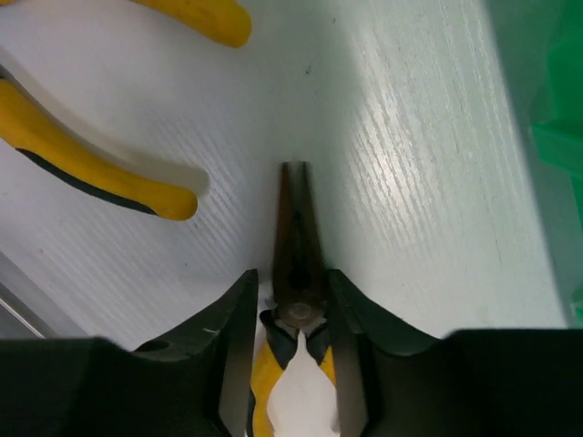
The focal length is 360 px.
depth at the spot at 305,26: 10.7cm
shallower of the spot at 570,239 and the spot at 369,78: The spot at 369,78
the spot at 452,29 observed depth: 10.7cm
